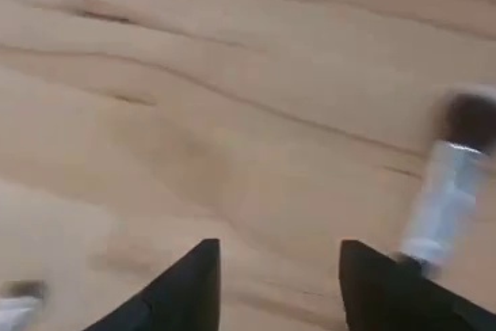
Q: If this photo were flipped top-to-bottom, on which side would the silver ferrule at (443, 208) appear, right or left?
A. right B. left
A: A. right
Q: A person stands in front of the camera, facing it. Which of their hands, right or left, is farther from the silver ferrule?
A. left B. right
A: B. right
